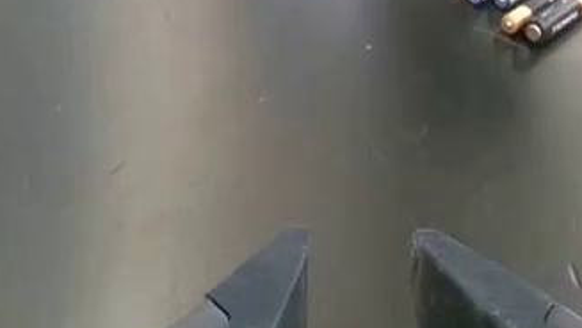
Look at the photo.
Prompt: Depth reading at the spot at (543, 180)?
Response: 10.3 in

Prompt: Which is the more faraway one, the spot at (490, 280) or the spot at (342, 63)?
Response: The spot at (342, 63)

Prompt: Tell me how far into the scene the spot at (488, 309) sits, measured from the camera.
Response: 2.8 in

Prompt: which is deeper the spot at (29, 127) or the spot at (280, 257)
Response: The spot at (29, 127)

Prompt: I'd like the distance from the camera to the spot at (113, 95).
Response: 11.3 in

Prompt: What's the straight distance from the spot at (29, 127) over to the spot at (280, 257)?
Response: 8.8 in

